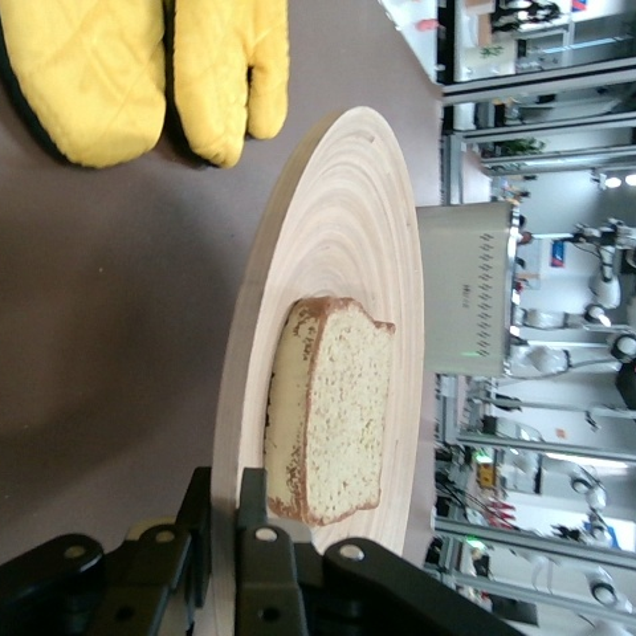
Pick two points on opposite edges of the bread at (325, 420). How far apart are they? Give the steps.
Actual size: about 9.7 cm
Opposite edges: (316, 527), (337, 298)
Size in pixels = sqrt((337 - 316)^2 + (527 - 298)^2) = 230 px
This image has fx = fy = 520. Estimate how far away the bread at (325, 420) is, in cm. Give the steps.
Distance from the camera = focal length * actual size / size in pixels = 520 * 9.7 / 230 = 21.9 cm
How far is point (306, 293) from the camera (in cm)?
23.8
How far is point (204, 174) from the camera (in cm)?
32.0
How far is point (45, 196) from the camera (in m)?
0.211
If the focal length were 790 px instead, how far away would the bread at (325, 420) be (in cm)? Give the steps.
Distance from the camera = focal length * actual size / size in pixels = 790 * 9.7 / 230 = 33.3 cm
